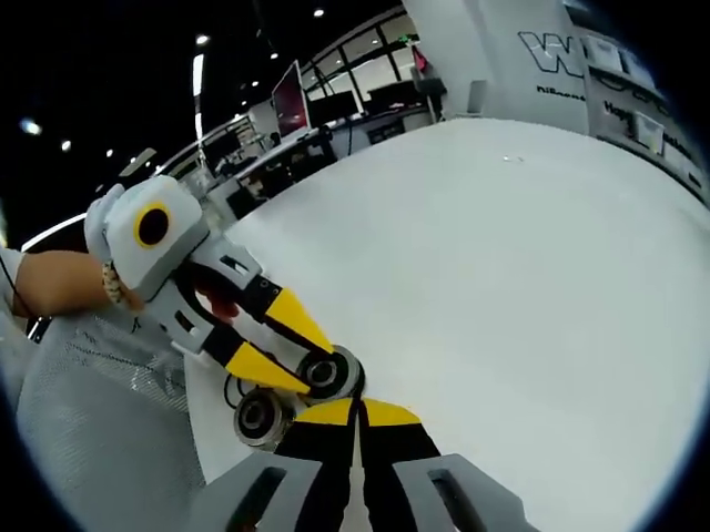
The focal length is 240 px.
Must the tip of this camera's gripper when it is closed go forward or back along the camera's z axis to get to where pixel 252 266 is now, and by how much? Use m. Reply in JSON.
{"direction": "forward", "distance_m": 0.020}

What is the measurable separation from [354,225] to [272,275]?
0.382 ft

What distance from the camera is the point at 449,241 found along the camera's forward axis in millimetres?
205

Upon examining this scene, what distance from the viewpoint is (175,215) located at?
4.21 inches

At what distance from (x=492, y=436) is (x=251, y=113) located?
5068 millimetres

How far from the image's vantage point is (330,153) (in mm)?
697

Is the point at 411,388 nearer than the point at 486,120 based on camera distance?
Yes

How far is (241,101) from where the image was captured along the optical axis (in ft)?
9.59

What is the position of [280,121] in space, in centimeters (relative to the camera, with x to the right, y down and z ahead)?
(-27.8, -58.1, 66.4)

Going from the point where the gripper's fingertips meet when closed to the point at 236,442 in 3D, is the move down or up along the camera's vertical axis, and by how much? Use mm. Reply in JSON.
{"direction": "down", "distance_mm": 56}

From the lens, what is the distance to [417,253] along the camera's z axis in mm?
208

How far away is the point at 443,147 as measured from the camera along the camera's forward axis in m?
0.44

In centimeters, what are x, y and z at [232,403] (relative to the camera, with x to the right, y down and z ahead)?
(-10.2, 9.9, 15.3)

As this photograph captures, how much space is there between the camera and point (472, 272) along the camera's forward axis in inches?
6.72

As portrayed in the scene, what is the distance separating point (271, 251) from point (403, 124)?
194.5 cm

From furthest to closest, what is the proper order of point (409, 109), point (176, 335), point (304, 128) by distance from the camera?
point (409, 109), point (304, 128), point (176, 335)

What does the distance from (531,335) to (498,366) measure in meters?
0.03

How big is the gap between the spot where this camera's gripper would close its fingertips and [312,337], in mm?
43

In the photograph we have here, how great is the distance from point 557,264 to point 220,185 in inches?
133.29

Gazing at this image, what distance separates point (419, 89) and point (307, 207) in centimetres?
205.3

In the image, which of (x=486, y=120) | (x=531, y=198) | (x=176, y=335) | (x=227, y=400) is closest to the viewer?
(x=176, y=335)

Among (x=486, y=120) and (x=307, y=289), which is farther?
(x=486, y=120)

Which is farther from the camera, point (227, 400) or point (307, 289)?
point (307, 289)

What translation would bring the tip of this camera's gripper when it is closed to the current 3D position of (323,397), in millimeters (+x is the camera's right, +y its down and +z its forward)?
(-23, 4, -4)

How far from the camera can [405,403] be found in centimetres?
12.0

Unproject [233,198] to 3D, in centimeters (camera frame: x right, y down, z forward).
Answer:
(-167.9, -113.8, 271.9)

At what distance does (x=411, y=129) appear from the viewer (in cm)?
170.2
